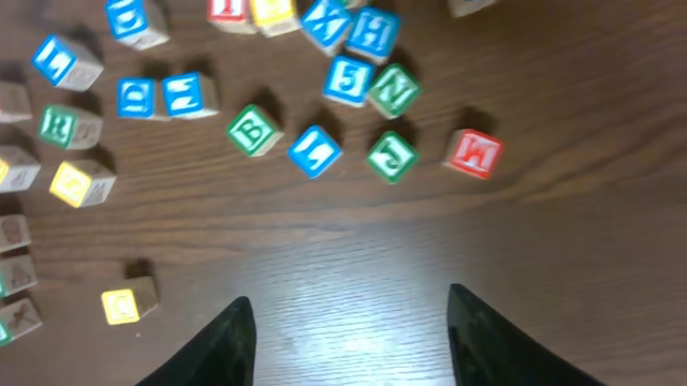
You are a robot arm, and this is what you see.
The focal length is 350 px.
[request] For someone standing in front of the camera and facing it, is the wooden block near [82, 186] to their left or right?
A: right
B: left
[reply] A
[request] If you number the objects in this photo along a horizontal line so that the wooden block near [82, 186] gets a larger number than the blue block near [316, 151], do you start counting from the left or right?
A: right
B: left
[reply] A
